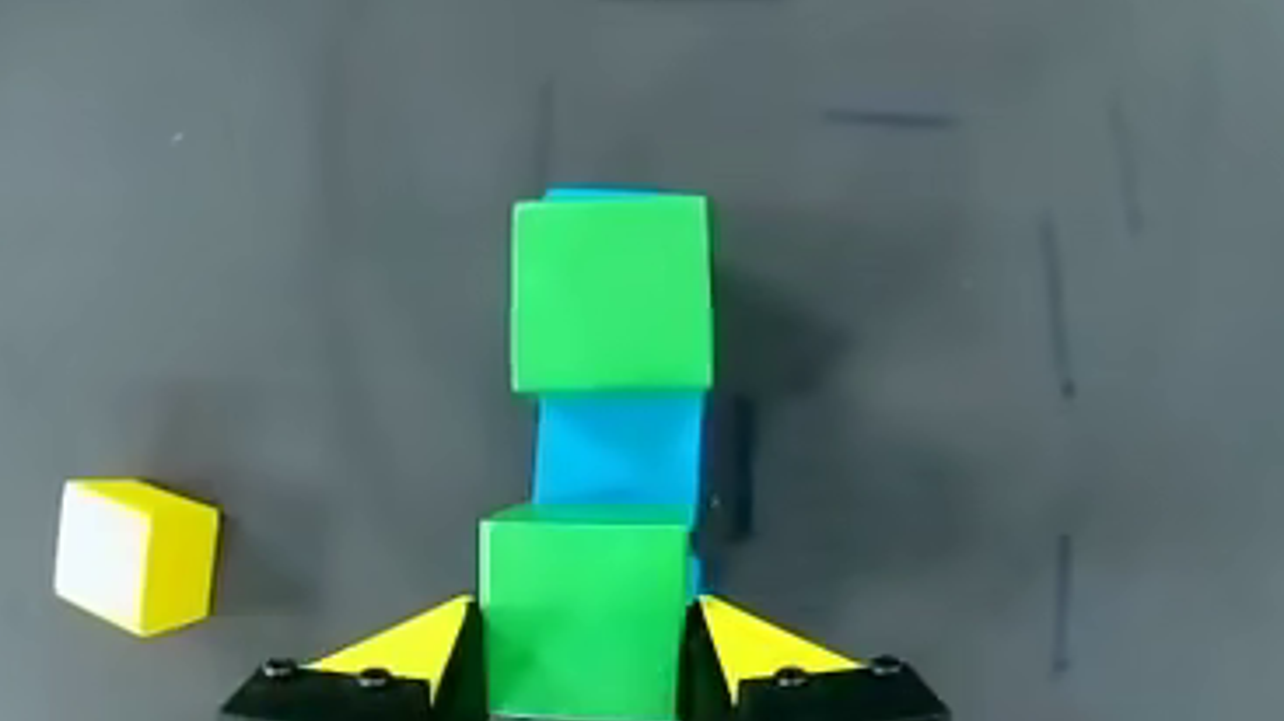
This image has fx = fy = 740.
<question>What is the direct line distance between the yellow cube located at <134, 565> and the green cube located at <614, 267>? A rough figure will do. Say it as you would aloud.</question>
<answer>Thirteen centimetres</answer>
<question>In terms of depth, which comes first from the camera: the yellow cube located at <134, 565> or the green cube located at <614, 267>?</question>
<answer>The green cube</answer>
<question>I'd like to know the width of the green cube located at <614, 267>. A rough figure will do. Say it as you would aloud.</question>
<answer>Three centimetres</answer>
